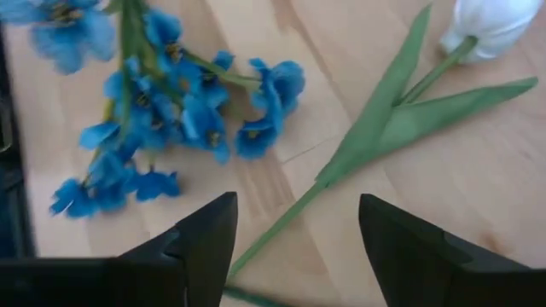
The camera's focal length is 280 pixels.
Q1. How far in the gripper's pointing direction does the white tulip at (494, 20) lie beyond the fingertips? Use a full sentence.
A1. To be level with the white tulip at (494, 20), the gripper must still advance 3.1 cm.

Q2. If the gripper moves 7 cm in the direction it points, is it still short of the blue spray at (146, 111), or not?
A2. No

Q3. How far must I translate sideways so my jaws align with the blue spray at (146, 111)? Use a full sentence.
A3. Laterally, the blue spray at (146, 111) lies away from the gripper tips by 7.5 cm to the left.

Q4. To point the jaws dead-on at the white tulip at (494, 20), how much should they move horizontally and vertically in the tool frame? Use a full sentence.
A4. For the TCP to aim directly at the white tulip at (494, 20), the required in-plane correction is 8.1 cm to the right and 6.8 cm up.

